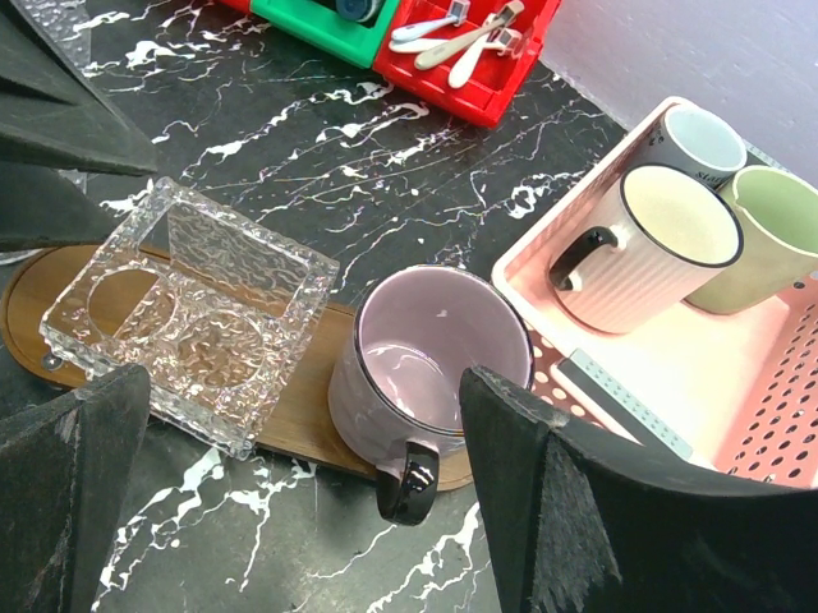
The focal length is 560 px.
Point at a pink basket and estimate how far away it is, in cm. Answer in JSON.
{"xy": [745, 377], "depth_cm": 42.7}
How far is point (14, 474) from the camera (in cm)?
8.5
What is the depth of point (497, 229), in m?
0.455
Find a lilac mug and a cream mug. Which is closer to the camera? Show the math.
Lilac mug: at (440, 326), depth ~ 31.2 cm
Cream mug: at (658, 236), depth ~ 35.3 cm
Compare the depths: 31.2 < 35.3
Closer: lilac mug
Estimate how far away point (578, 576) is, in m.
0.081
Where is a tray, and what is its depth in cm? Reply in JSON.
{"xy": [297, 434], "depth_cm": 31.4}
